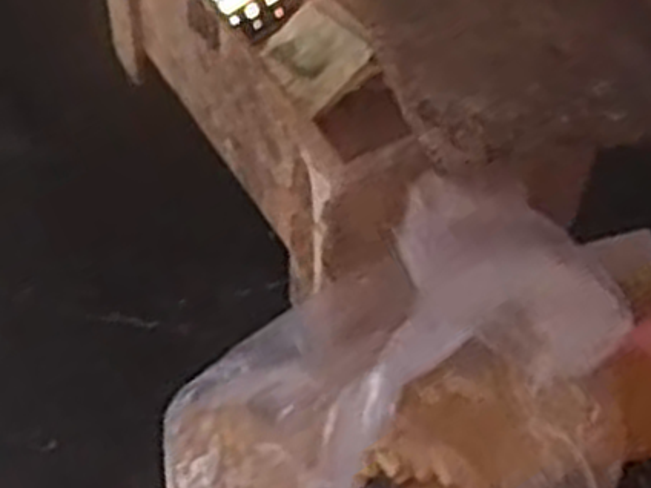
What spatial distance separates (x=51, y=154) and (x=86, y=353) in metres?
0.167

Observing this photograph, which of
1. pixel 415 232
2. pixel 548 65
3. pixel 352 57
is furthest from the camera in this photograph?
pixel 352 57

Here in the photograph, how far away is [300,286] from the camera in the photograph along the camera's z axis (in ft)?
1.967

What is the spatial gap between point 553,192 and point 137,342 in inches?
8.90

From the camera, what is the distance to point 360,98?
65.2 centimetres

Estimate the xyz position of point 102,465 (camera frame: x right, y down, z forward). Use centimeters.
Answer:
(-10.7, 10.6, 57.7)

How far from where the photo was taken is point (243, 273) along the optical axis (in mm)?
639

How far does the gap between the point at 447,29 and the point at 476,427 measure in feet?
0.610

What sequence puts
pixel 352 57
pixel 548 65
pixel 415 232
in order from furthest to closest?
pixel 352 57 > pixel 548 65 > pixel 415 232

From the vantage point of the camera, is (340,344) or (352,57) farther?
(352,57)

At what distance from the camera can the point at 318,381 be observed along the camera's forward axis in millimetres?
551

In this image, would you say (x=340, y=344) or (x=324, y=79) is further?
(x=324, y=79)

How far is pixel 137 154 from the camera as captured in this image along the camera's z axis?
716 millimetres

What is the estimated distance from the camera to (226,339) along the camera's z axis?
0.605m

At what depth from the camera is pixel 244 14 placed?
2.236ft

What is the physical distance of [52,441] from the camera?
58.3 cm

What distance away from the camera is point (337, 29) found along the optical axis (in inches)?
24.91

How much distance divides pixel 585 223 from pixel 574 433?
8.42 inches

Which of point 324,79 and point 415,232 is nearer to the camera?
point 415,232

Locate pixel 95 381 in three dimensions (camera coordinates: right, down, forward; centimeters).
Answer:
(-11.4, 6.8, 59.7)

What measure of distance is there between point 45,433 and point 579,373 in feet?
0.838

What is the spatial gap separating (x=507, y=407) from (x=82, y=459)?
0.674 ft

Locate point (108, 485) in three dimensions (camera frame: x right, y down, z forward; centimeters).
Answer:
(-10.3, 11.4, 57.2)
